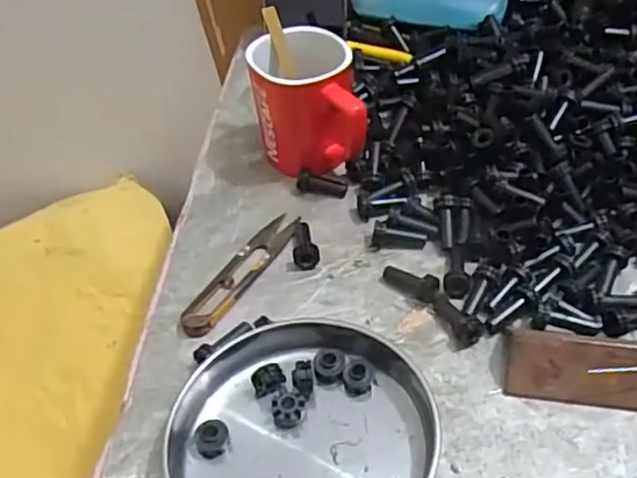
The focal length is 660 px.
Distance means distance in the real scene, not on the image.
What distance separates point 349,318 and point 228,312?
7.9 centimetres

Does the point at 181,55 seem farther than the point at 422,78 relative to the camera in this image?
Yes

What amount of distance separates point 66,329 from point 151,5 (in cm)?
46.9

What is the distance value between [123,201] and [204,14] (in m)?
0.27

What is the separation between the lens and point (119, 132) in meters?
1.01

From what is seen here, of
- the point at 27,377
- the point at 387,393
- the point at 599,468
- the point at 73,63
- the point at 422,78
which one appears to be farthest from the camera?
the point at 73,63

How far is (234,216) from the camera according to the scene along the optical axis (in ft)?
1.66

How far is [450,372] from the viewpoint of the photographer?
1.289 ft

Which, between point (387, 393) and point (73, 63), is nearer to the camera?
point (387, 393)

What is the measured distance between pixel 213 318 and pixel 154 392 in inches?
2.29

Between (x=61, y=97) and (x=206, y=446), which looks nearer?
(x=206, y=446)

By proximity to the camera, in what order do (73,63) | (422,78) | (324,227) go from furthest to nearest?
(73,63) > (422,78) > (324,227)

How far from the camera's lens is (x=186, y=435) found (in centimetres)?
36.9

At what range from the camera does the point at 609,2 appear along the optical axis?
1.951ft

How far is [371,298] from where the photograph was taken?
43.9 centimetres

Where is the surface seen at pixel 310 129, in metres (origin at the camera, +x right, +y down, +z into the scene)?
(-0.005, -0.084, 0.511)

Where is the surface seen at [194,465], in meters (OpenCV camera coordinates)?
(-0.066, 0.122, 0.359)

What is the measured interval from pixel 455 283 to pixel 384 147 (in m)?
0.15

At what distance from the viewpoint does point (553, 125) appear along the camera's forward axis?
0.50m

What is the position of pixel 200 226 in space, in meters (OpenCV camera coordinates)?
(-0.087, -0.009, 0.500)

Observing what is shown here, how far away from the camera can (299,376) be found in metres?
0.38

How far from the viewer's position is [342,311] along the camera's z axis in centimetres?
43.4

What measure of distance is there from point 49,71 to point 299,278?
0.66 m
